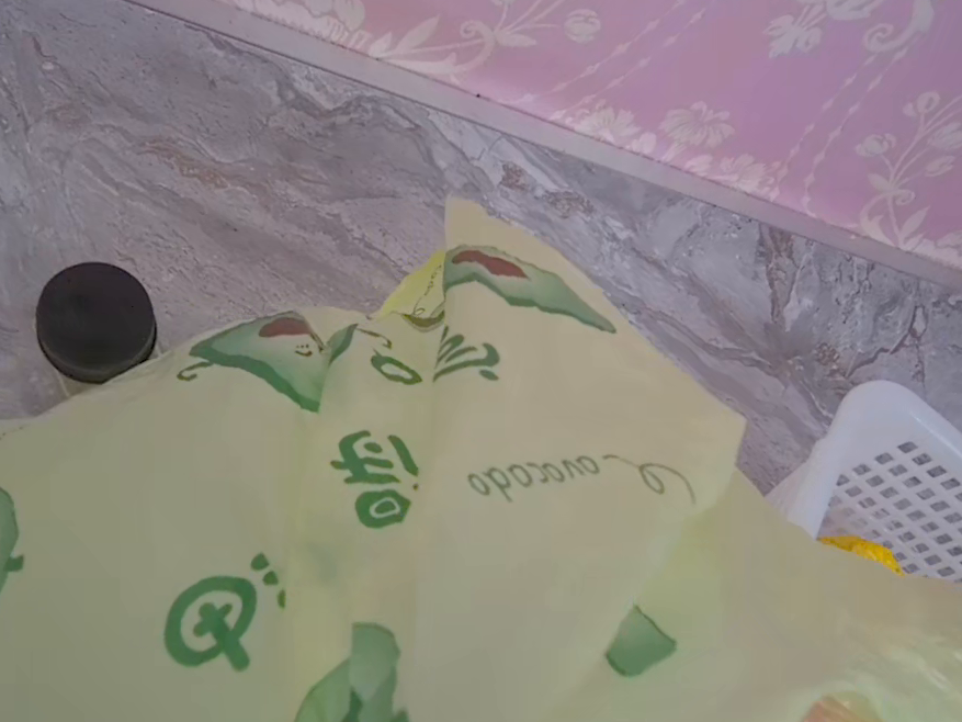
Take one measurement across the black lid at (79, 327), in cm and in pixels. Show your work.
True span ~ 4.3 cm
Edges: (40, 347), (147, 294)
Span in the image = sqrt((147 - 40)**2 + (347 - 294)**2) = 119 px
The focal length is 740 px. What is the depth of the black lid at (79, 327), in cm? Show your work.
Depth = focal length * true span / span in the image = 740 * 4.3 / 119 = 26.7 cm
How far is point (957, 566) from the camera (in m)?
0.449
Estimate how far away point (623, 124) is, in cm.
53.5
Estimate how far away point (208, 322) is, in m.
0.406
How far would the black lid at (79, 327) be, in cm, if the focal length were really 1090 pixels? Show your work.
Depth = focal length * true span / span in the image = 1090 * 4.3 / 119 = 39.4 cm
